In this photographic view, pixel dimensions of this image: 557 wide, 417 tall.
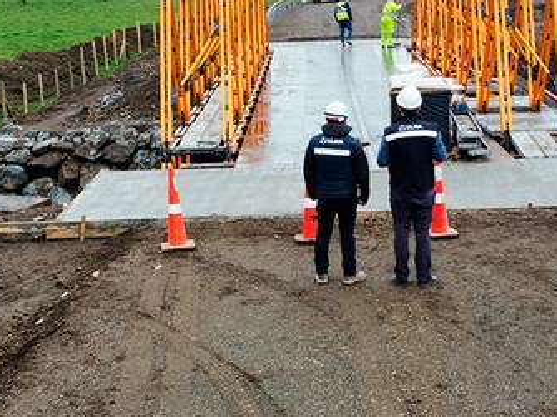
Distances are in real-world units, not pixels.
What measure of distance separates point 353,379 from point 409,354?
0.59 meters

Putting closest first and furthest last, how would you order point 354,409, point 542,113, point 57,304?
point 354,409
point 57,304
point 542,113

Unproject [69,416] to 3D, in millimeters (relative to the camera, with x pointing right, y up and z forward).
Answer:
(-1378, -1376, 7100)

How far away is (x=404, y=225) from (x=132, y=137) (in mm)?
10779

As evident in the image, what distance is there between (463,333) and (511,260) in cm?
203

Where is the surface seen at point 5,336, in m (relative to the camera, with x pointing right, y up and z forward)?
(-2.27, -1.07, 9.01)

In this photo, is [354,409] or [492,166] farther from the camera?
[492,166]

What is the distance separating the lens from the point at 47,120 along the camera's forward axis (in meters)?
26.2

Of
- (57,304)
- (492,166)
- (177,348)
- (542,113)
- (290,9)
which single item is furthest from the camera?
(290,9)

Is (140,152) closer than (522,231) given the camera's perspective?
No

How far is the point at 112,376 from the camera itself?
7.69m

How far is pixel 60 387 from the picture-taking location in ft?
24.9

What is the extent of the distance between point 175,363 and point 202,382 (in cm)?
46

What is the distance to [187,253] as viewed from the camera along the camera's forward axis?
1060 centimetres

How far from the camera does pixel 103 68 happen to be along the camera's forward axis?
36.3 metres

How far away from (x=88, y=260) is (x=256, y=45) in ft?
47.8

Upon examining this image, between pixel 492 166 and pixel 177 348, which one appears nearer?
pixel 177 348

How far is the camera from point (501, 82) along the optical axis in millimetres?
15660

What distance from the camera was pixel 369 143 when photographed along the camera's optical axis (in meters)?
15.3

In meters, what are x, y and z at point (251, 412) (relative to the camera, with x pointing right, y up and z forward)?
(-0.17, -1.33, 6.87)

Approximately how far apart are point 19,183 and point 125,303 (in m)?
8.72

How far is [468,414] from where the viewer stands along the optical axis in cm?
664

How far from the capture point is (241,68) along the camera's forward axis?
19.7m
